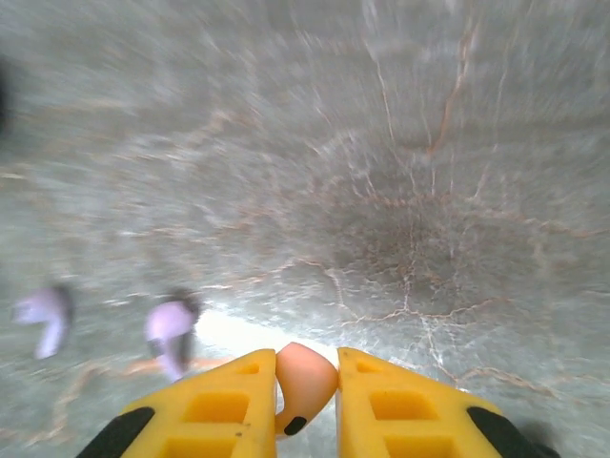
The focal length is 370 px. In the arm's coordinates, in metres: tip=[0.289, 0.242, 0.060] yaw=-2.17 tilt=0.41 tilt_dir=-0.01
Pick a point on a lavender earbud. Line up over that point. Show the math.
Lavender earbud: at (170, 322)
Where the gripper would land: (310, 366)
Error right in the picture ≈ -0.063 m
Error up in the picture ≈ -0.007 m (measured parallel to the ground, though from here the point appears above the landing spot)
Picture right, in the arm's axes = (cos(yaw), sin(yaw)) = (cos(-2.17), sin(-2.17)) = (-0.564, -0.826)
Picture up, in the arm's axes = (-sin(yaw), cos(yaw)) = (0.826, -0.564)
Move = error right × picture right + error up × picture up = -0.063 × (-0.564, -0.826) + (-0.007) × (0.826, -0.564) = (0.030, 0.056) m
Target = tip + move = (0.289, 0.242) + (0.030, 0.056) = (0.319, 0.298) m
Length of the move = √(0.030² + 0.056²) = 0.064 m
Lined up already (within 0.02 m)? 0.064 ≥ 0.02, so no
